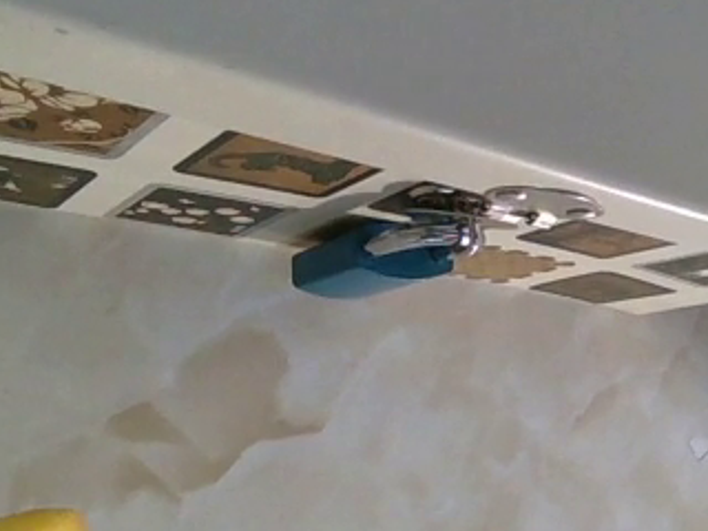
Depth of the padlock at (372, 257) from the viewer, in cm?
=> 16.9
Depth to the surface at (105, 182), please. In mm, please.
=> 150
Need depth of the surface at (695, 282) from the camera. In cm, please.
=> 20.4
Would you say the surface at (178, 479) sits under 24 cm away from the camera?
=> yes
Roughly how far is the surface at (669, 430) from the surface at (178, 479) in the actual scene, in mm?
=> 153
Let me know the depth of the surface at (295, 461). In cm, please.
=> 18.8
